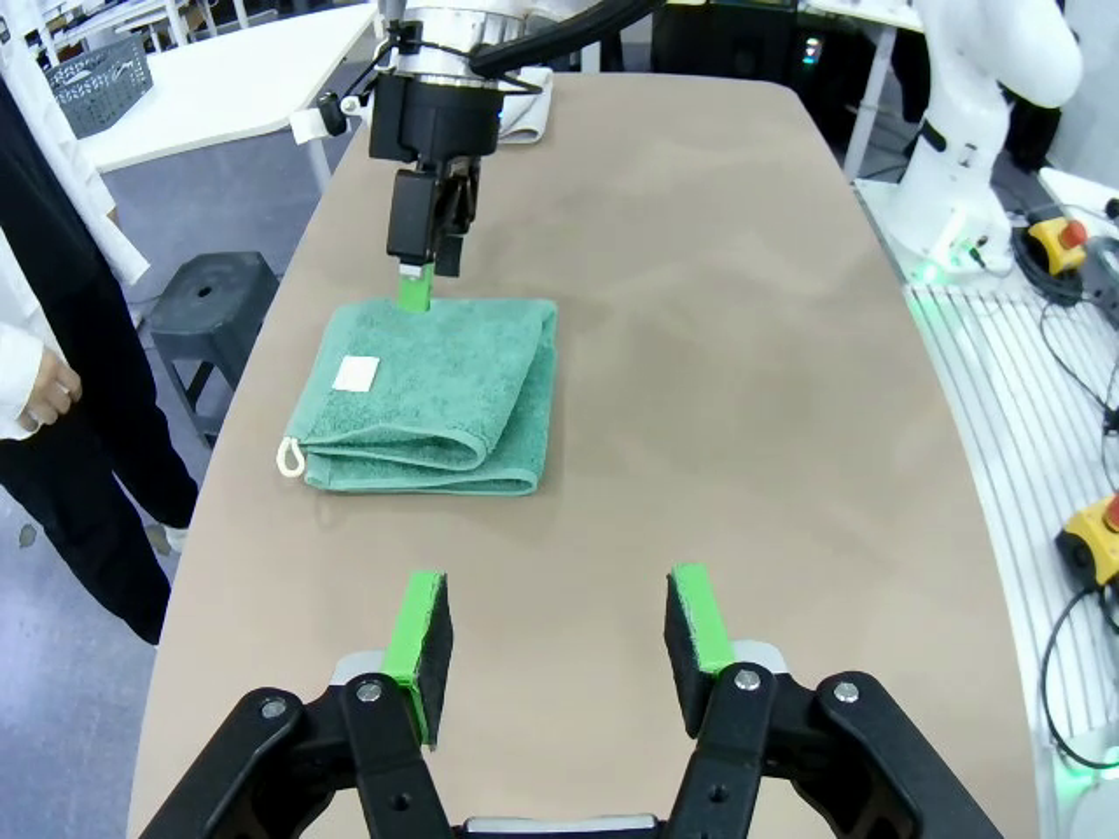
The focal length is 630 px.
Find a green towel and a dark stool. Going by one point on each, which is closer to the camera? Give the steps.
Green towel: pixel (451, 415), depth ≈ 43.5 cm
Dark stool: pixel (207, 315), depth ≈ 122.5 cm
Depths: 43.5 < 122.5
Answer: green towel
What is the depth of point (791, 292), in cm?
53.9
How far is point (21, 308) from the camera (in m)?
0.53
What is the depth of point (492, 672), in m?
0.36
